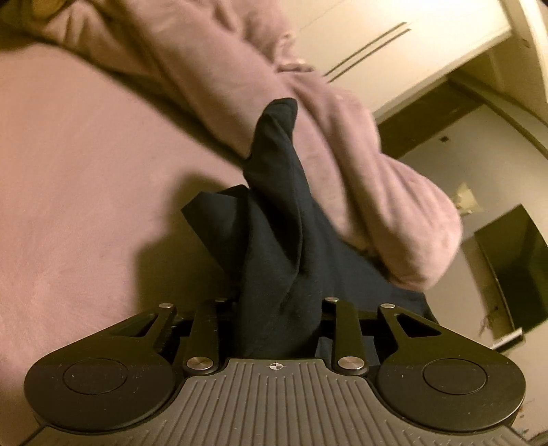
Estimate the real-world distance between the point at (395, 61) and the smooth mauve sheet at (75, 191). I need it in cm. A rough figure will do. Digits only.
205
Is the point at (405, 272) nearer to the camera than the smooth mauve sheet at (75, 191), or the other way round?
smooth mauve sheet at (75, 191)
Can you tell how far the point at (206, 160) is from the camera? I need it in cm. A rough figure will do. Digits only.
33
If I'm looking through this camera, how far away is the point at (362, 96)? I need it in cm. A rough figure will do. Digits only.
171
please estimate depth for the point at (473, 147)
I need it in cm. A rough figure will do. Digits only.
204
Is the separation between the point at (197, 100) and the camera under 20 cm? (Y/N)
N
